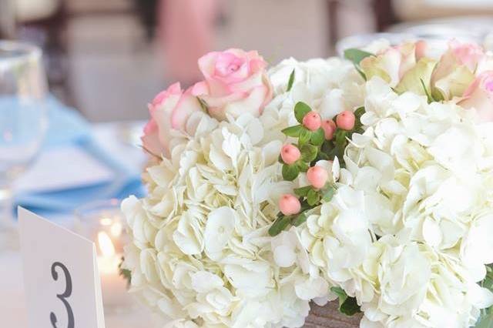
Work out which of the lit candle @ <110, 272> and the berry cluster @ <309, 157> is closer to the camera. The berry cluster.
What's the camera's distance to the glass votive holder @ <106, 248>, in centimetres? Approximately 107.4 cm.
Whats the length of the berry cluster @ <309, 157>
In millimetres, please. Approximately 81 mm.
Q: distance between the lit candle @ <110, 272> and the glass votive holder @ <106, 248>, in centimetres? Approximately 3.9 cm.
